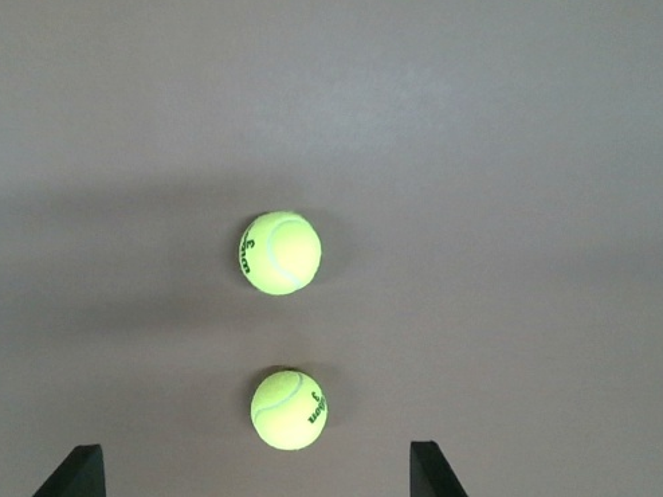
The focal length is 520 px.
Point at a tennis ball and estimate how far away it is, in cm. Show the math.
Position in the image: (290, 404)
Edges: (289, 370), (289, 449)
Apparent size = 449 - 370 = 79 px
Real size: about 6.7 cm
Depth = focal length * real size / apparent size = 520 * 6.7 / 79 = 44.1 cm
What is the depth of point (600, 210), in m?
0.473
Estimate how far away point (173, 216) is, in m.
0.459
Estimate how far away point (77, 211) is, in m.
0.454
